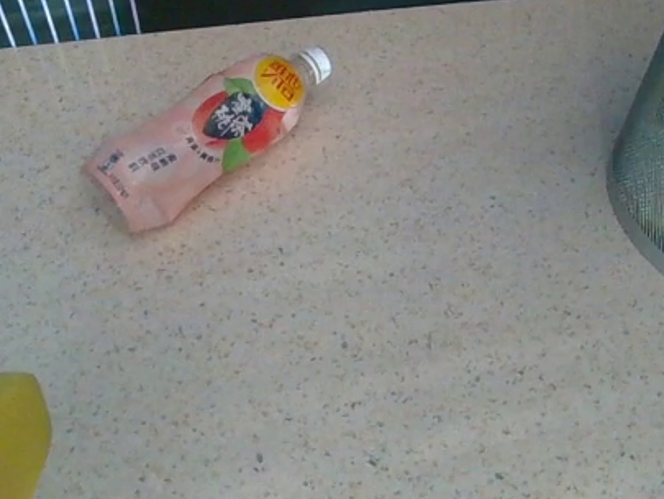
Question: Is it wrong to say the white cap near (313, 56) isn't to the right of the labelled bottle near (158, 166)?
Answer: yes

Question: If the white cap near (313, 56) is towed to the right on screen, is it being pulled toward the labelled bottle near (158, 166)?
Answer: no

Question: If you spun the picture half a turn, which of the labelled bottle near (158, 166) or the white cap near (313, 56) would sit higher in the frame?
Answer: the labelled bottle

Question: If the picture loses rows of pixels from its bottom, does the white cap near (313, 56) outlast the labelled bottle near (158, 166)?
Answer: yes

